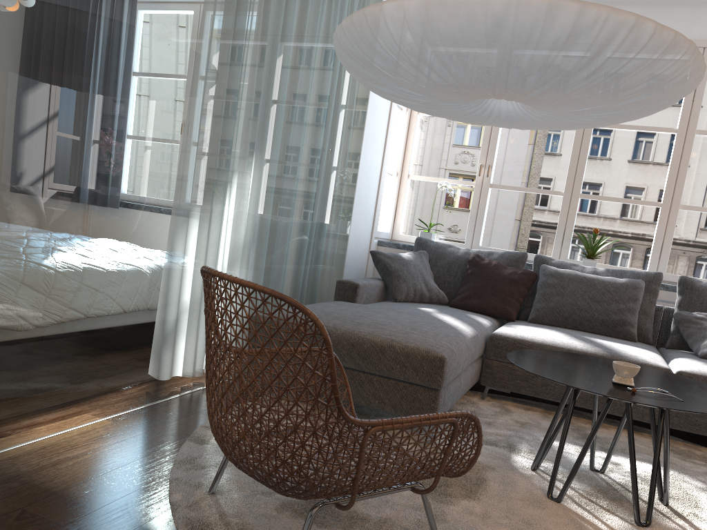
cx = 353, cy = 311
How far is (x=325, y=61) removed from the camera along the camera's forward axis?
3532 mm

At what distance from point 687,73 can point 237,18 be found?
1828 mm

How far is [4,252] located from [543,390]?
2.67 metres

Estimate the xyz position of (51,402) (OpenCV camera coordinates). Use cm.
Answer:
(-105, 32, 212)

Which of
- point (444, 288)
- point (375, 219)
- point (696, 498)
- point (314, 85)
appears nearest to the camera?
point (696, 498)

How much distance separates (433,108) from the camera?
271 cm

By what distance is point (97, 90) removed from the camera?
2.06 metres

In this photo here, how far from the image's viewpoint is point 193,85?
2.51 metres

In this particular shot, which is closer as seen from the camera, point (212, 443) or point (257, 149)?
point (212, 443)

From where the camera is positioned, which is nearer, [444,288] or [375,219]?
[444,288]

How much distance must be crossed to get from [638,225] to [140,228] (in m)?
58.0

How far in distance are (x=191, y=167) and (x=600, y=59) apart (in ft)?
5.32

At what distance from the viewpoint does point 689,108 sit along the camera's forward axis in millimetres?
4337

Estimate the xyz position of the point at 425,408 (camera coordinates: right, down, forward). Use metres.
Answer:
(0.31, 0.42, 2.62)

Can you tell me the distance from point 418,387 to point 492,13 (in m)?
1.46

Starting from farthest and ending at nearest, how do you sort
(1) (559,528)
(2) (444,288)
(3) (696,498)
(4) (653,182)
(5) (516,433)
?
1. (4) (653,182)
2. (2) (444,288)
3. (5) (516,433)
4. (3) (696,498)
5. (1) (559,528)

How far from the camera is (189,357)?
283 cm

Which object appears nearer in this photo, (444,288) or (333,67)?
(333,67)

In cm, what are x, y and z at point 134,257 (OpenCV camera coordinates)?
(-85, -21, 238)

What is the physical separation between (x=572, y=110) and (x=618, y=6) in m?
2.77

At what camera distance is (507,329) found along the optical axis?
11.8ft

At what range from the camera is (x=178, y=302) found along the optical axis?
8.79 feet

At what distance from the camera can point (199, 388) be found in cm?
296
